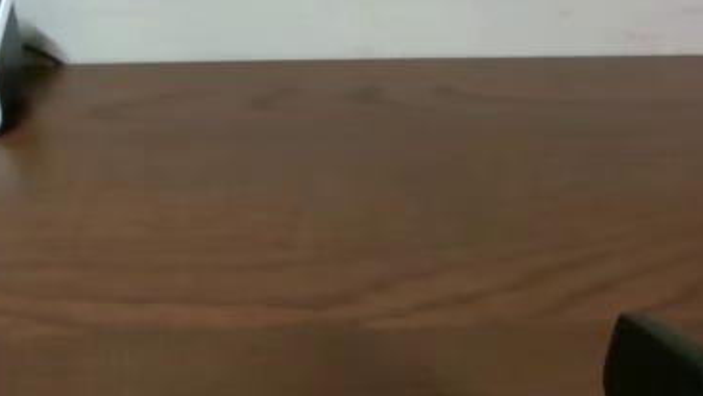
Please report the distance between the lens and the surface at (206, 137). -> 47.5 cm.
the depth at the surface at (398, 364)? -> 30.9 cm.
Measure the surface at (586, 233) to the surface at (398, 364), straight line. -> 16.5 cm.
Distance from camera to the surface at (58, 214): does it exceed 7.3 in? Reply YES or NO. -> YES.
